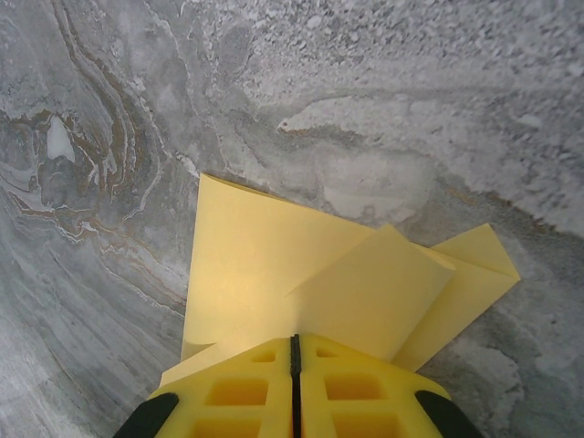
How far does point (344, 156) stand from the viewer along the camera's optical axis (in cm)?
8.0

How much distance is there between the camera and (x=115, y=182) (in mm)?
129

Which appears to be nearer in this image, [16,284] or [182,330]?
[182,330]

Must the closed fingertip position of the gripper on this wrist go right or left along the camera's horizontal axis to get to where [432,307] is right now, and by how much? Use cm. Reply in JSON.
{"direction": "right", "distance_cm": 2.8}

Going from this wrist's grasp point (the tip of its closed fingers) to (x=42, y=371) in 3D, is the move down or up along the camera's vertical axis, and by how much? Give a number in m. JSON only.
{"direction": "down", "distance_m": 0.048}

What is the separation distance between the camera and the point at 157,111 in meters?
0.111

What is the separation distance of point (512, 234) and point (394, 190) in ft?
0.077

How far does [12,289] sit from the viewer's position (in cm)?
19.6

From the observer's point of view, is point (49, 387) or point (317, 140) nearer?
point (317, 140)

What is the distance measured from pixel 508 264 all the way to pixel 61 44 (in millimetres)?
162

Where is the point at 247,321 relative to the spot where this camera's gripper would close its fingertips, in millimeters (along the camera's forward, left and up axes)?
(9, 14, 6)

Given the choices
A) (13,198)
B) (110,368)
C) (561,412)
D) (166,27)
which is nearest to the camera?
(561,412)

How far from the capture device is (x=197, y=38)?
97 millimetres

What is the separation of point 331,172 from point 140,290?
0.089m

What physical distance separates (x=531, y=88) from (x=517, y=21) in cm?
1.2

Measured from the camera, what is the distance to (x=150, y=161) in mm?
116

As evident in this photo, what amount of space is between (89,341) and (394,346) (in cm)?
14.1

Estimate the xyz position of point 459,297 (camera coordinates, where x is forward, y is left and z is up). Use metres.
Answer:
(0.071, -0.033, -0.016)

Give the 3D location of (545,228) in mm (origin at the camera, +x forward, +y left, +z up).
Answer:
(62, -45, -2)

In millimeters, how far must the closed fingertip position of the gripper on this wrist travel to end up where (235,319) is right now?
22

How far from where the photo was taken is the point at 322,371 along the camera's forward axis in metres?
0.071

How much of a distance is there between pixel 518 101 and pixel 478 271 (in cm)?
3.2

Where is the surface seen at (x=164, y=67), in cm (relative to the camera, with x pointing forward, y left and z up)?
(10.6, 3.8, 4.6)

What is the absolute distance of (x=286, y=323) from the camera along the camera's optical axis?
95mm

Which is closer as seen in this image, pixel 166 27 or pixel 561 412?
pixel 561 412

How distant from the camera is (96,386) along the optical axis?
16.2 centimetres

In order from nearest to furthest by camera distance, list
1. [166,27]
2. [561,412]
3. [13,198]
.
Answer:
[561,412]
[166,27]
[13,198]
